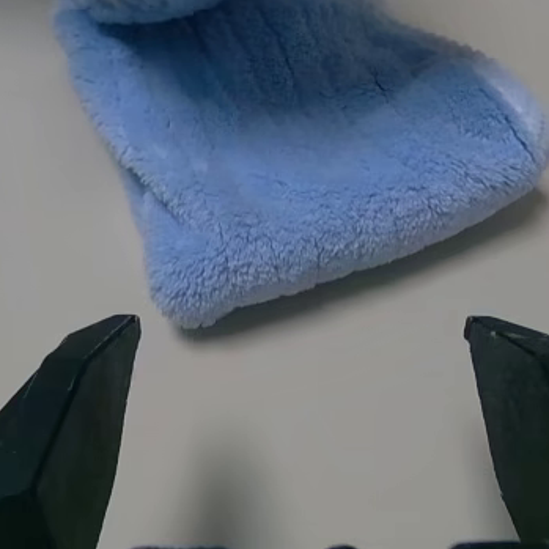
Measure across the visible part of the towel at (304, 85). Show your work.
Physical span ≈ 12.3 cm
Edges: (114, 153), (439, 38)
Apparent span = √((439 - 114)² + (153 - 38)²) = 345 px
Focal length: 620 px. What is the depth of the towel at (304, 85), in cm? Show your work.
Distance = focal length · physical span / apparent span = 620 · 12.3 / 345 = 22.1 cm
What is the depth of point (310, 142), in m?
0.205
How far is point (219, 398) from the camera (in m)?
0.175
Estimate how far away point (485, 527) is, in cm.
15.6
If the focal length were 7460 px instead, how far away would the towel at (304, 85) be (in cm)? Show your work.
Distance = focal length · physical span / apparent span = 7460 · 12.3 / 345 = 266.0 cm
